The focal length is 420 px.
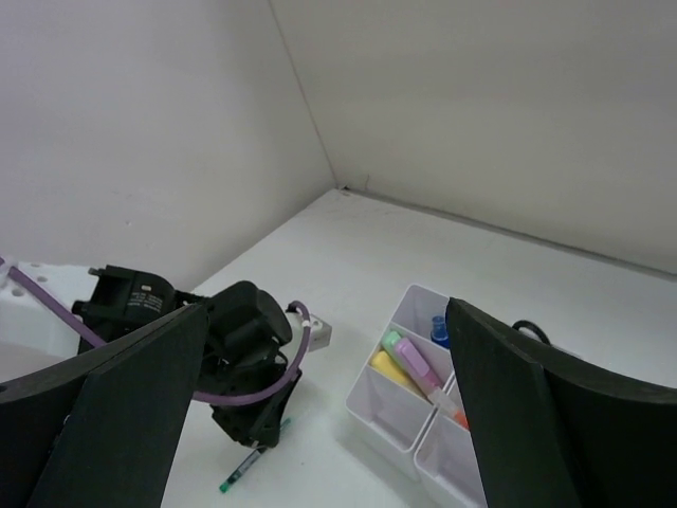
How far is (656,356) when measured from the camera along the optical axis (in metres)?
0.471

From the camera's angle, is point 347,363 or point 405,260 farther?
point 405,260

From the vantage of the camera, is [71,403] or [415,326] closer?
[71,403]

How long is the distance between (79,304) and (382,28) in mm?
598

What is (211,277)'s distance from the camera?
0.853 metres

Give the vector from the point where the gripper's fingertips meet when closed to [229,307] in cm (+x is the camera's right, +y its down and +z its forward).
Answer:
(-9.1, 2.4, 21.1)

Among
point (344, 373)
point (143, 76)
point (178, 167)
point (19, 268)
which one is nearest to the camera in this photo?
point (19, 268)

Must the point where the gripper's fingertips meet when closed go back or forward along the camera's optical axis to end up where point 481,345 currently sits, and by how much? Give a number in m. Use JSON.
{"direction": "back", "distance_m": 0.036}

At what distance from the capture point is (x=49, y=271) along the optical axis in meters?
0.329

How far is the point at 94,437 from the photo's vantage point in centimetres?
8.2

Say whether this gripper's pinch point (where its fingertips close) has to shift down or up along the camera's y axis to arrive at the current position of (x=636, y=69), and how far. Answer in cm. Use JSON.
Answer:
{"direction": "up", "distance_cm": 22.5}

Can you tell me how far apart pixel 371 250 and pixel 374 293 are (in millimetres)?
117

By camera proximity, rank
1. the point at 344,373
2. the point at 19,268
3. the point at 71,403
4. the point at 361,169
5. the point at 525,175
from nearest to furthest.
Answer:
the point at 71,403, the point at 19,268, the point at 344,373, the point at 525,175, the point at 361,169

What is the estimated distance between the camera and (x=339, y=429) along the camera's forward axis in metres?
0.512

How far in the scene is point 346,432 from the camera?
0.505 metres

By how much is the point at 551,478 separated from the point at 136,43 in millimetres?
828

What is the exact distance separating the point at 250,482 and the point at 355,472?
0.423 ft

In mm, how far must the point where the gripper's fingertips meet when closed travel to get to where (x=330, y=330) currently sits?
340

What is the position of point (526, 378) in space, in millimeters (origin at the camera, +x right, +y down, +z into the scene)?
(38, 25, 86)

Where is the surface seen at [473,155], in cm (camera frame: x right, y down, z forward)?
(21.9, -16.8, 68.8)

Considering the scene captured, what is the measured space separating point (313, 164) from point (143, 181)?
0.390 metres

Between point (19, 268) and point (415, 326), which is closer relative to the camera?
point (19, 268)

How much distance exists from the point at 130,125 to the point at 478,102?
57.9 cm

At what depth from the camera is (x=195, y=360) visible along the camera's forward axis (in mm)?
138

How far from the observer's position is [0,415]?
0.197ft

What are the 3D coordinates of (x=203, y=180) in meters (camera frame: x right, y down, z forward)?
(-0.273, -0.153, 0.832)

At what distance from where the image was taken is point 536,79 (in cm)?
53.8
